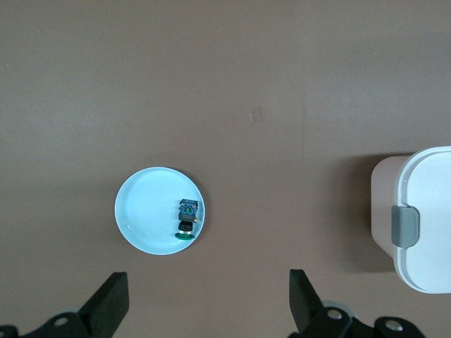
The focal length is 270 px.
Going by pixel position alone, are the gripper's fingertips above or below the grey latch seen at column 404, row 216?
In the picture, the gripper's fingertips are below the grey latch seen at column 404, row 216.
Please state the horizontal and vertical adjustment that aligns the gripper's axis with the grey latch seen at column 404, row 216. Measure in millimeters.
Move the gripper 281 mm to the right and 28 mm down.
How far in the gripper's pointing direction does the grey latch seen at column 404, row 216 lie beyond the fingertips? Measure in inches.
About 9.8 in along the axis.
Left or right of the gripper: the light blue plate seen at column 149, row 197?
Left.
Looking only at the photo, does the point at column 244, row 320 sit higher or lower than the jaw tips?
The point at column 244, row 320 is lower in the photo.
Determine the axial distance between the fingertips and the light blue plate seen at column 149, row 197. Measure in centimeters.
Around 40.5 cm to go.
